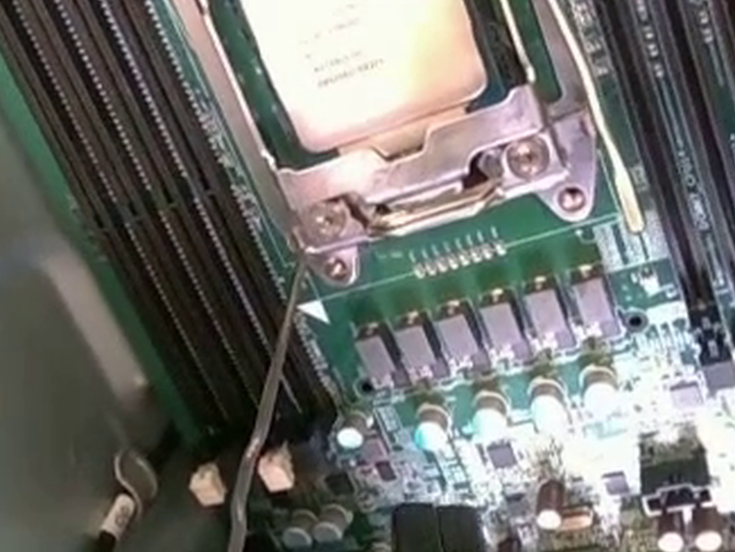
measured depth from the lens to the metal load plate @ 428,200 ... 0.195 m
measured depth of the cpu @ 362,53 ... 0.182 m
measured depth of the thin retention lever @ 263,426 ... 0.214 m
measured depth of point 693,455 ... 0.211 m
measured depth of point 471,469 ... 0.227 m
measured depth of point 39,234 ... 0.221 m
